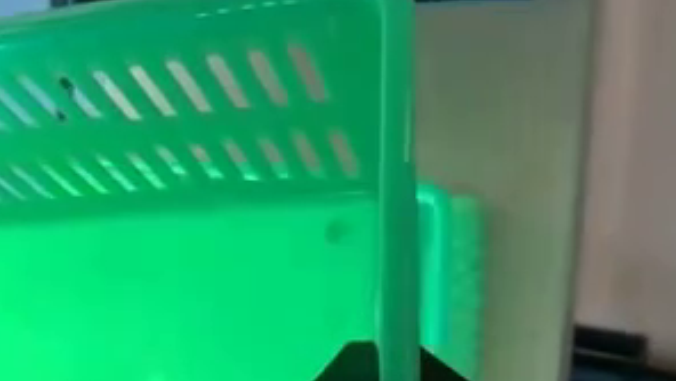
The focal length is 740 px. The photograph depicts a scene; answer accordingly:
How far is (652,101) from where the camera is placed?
1.104 ft

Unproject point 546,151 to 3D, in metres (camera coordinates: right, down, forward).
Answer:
(0.060, -0.011, 0.215)

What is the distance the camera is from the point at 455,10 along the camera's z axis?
22.6cm

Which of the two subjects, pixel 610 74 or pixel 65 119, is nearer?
pixel 65 119

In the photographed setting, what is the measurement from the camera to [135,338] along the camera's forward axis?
17.0cm

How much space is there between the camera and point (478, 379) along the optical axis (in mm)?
230

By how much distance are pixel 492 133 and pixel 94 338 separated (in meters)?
0.126

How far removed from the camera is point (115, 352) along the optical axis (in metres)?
0.170

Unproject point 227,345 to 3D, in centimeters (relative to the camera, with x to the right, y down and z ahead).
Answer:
(-2.5, 3.5, 16.2)

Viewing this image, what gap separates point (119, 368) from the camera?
0.168m

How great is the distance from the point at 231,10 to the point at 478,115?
11.5cm

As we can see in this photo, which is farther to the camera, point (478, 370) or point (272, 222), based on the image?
point (478, 370)

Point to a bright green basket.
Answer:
(51, 290)

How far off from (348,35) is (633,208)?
257 millimetres

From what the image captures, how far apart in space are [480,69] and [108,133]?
114 mm

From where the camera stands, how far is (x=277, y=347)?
15.9 centimetres

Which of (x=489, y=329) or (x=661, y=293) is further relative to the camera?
(x=661, y=293)

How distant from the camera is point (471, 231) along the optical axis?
22.1cm
